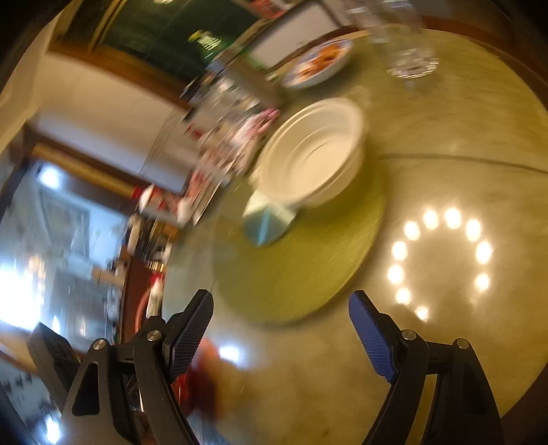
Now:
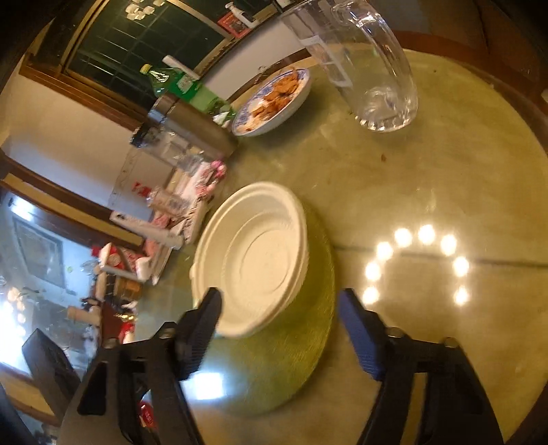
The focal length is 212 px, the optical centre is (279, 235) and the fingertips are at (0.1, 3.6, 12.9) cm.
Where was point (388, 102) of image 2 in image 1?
[414, 57]
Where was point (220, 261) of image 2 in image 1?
[280, 166]
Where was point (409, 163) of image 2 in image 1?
[431, 101]
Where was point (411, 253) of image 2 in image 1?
[438, 156]
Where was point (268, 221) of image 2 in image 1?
[325, 136]
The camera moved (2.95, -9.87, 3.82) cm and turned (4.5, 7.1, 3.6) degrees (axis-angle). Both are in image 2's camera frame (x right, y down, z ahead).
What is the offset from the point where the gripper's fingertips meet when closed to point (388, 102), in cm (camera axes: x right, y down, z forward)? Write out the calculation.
Match in image 1: (414, 57)
Lens distortion: too large to triangulate
Depth by eye ≈ 14.1 cm
Right of the camera ≈ 9.6 cm
Down from the camera ≈ -11.8 cm
From the fingertips = (right, down, depth) - fingertips = (9.6, -11.8, 14.1) - (0.1, 3.6, 12.9) = (9.5, -15.4, 1.2) cm
Between the fingers? no
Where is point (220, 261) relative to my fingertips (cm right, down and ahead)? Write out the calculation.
Match in image 1: (280, 166)
Lens distortion: small
Without the rotation = (280, 166) rotated by (-4.5, -7.1, -3.6) degrees = (250, 184)
Shift in y = 184 - 261 = -77 px
Pixels from centre = 184 - 235 = -51 px
Depth = (focal length * move down - pixels from centre * move ahead) / shift = (212 * (-9.87) - (-51) * 3.82) / (-77) = (-2092.44 - (-194.82)) / (-77) = -1897.62 / (-77) = 24.6 cm
Right of the camera ≈ -7.1 cm
Down from the camera ≈ 3.1 cm
From the fingertips = (right, down, depth) - fingertips = (-7.1, 3.1, 24.6) - (0.1, 3.6, 12.9) = (-7.2, -0.5, 11.7) cm
Between the fingers? no
